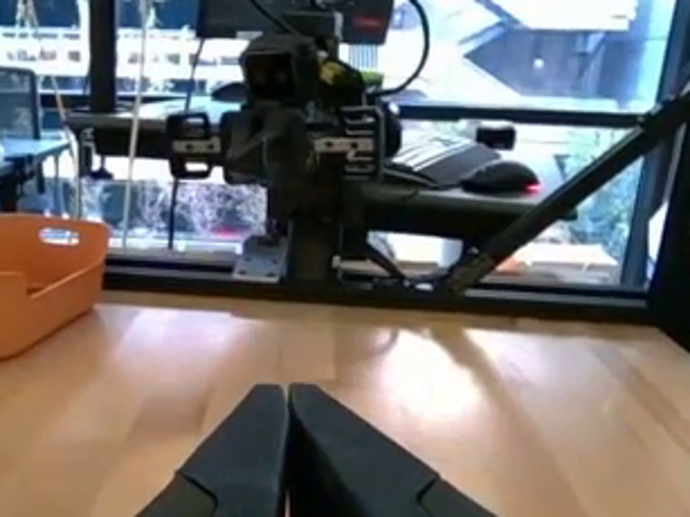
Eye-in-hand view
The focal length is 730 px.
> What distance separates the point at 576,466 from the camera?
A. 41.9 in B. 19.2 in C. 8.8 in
B
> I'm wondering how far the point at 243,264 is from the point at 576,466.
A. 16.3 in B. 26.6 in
A
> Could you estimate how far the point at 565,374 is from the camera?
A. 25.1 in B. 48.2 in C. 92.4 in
A
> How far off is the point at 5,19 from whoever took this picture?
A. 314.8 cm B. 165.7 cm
A
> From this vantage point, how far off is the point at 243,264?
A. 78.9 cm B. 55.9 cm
A
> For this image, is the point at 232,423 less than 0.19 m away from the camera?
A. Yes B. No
A
